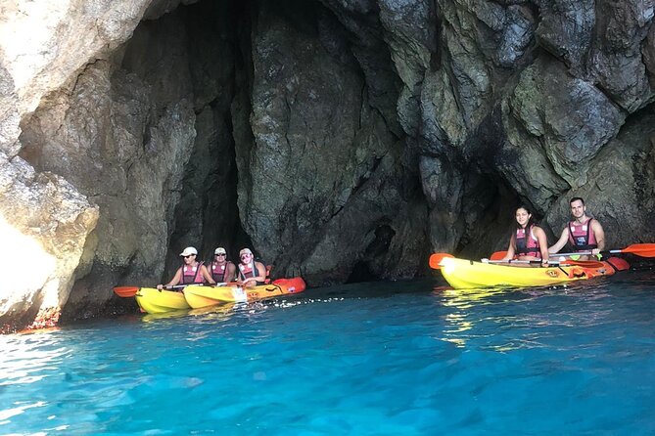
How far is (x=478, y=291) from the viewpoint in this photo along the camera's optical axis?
30.7ft

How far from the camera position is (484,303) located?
7777 mm

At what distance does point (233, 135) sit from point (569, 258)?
34.9 ft

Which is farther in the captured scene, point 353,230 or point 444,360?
point 353,230

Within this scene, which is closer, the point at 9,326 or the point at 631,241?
the point at 9,326

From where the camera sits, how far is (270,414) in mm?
3723

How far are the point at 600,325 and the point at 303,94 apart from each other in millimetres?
12903

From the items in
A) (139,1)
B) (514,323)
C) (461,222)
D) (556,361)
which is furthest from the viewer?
(461,222)

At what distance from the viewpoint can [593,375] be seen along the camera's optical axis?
394 cm

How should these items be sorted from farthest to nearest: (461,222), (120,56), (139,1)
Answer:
(461,222) > (120,56) > (139,1)

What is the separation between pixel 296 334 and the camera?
6.52 meters

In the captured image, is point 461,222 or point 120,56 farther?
point 461,222

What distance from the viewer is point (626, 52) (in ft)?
34.3

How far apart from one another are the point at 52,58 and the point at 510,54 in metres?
8.47

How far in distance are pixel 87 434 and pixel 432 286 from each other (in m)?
8.73

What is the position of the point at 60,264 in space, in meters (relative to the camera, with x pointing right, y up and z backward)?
(-4.13, -0.72, -8.98)

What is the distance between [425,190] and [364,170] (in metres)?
2.99

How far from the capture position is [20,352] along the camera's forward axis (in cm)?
655

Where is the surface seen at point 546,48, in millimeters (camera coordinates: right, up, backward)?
(4150, 3214, -10992)

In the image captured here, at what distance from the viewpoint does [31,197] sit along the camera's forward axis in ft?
27.3

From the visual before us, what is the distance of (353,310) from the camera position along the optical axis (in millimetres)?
8391

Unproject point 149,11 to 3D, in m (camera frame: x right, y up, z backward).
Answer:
(-3.75, 4.36, -12.23)

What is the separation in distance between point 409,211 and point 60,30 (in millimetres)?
10421
